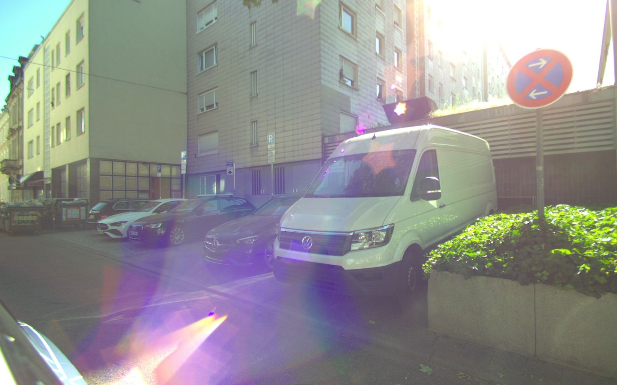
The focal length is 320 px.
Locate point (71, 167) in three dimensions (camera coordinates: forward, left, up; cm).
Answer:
(2119, 1537, 155)

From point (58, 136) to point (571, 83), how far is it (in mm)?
28495

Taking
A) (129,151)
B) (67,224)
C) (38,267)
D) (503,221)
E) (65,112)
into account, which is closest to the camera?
(503,221)

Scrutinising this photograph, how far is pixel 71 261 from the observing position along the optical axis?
8.01 metres

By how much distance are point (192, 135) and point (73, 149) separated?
23.7 feet

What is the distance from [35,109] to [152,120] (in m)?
14.9

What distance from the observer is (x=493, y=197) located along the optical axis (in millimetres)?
7444

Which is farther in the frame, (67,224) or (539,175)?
(67,224)

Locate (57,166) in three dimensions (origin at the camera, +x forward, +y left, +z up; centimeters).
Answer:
(2280, 1755, 170)

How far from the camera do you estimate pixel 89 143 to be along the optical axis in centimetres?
1826

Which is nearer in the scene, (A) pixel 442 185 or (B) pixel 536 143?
(A) pixel 442 185

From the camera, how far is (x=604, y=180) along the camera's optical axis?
30.7 ft

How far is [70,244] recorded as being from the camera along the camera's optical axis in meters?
11.1

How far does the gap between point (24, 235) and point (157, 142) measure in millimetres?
8919

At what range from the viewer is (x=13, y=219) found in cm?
1358

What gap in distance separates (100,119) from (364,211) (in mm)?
19881

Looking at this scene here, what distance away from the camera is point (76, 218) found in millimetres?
15154

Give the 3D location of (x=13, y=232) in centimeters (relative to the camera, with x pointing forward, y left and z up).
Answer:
(1369, 1238, -171)

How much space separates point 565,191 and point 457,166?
6.78 meters

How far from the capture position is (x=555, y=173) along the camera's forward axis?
33.2 ft

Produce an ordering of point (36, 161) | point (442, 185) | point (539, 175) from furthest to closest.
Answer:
point (36, 161)
point (539, 175)
point (442, 185)

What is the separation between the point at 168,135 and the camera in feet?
71.4

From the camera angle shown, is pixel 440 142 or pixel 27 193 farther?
pixel 27 193
